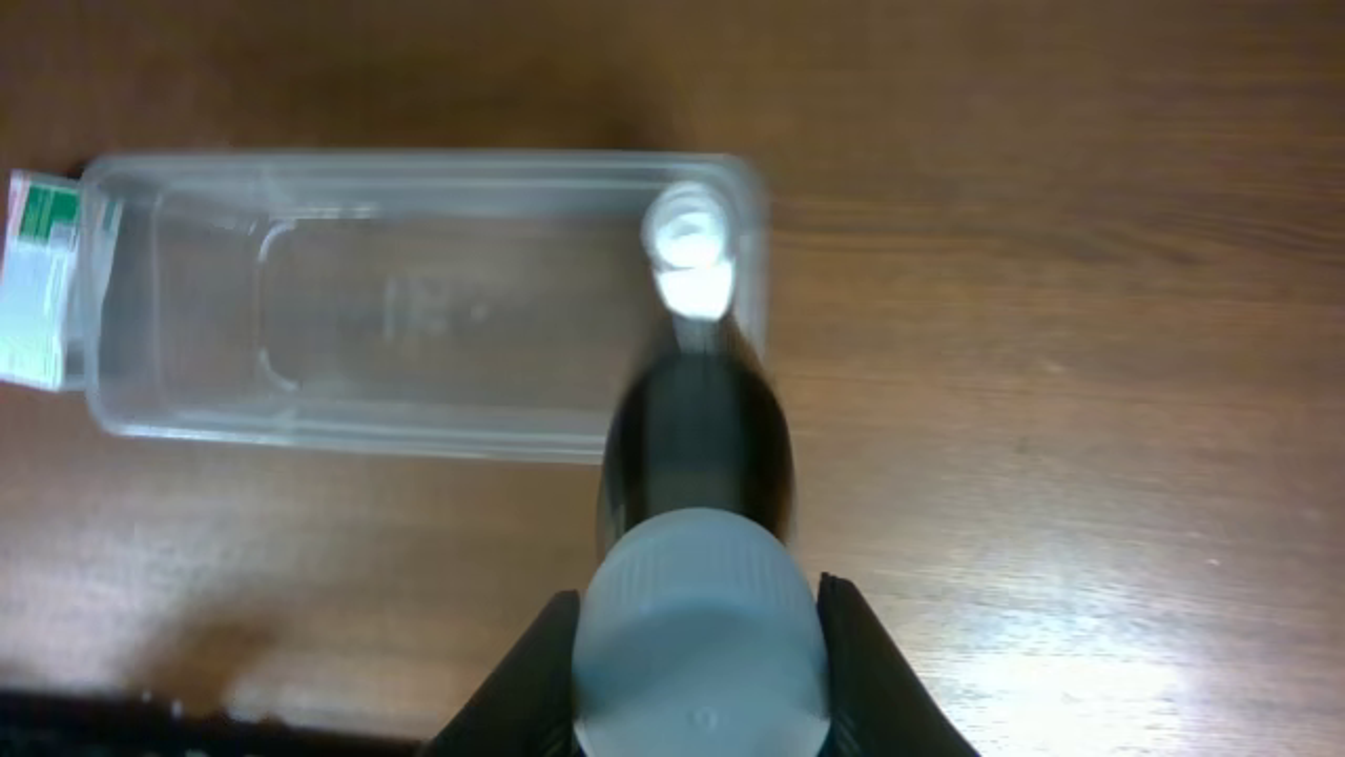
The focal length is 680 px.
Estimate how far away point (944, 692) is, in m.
0.391
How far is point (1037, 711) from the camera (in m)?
0.386
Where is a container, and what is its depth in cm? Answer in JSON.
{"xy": [347, 301], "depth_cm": 41.1}
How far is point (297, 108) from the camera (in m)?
0.408
